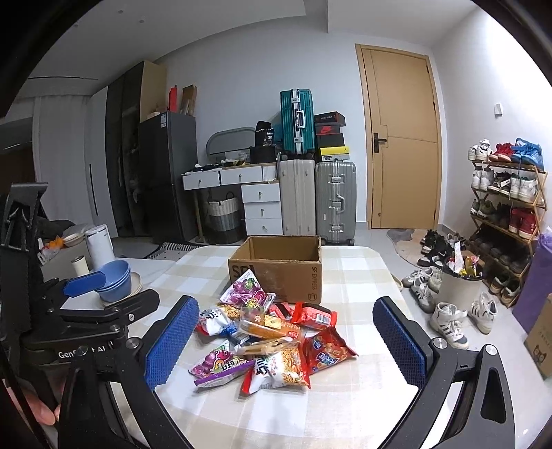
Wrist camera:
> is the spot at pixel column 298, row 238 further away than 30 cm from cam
Yes.
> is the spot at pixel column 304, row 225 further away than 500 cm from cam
No.
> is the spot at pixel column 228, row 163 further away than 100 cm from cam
Yes.
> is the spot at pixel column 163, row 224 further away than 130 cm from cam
Yes.
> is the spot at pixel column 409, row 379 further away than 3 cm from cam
Yes.
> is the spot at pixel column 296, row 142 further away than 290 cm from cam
No.
